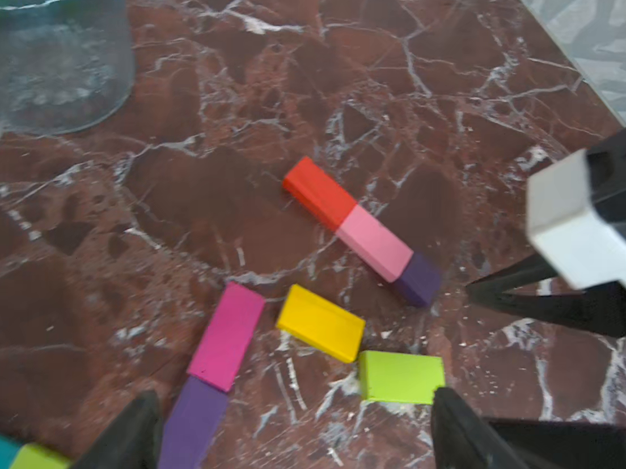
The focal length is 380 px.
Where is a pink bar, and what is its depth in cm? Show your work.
Position in the image: (217, 358)
Opposite edges: (207, 327), (247, 345)
Apparent size = √((247 - 207)² + (345 - 327)²) = 44 px
True size ≈ 2.8 cm
Distance = focal length × true size / apparent size = 380 × 2.8 / 44 = 24.2 cm
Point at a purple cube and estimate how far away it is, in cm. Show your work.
Position in the image: (418, 283)
Opposite edges: (406, 300), (432, 263)
Apparent size = √((432 - 406)² + (300 - 263)²) = 45 px
True size ≈ 3.6 cm
Distance = focal length × true size / apparent size = 380 × 3.6 / 45 = 30.4 cm
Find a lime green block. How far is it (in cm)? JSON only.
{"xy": [398, 377], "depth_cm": 26.8}
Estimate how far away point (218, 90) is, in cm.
35.7
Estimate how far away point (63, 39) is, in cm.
23.8
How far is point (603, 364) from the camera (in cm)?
33.4
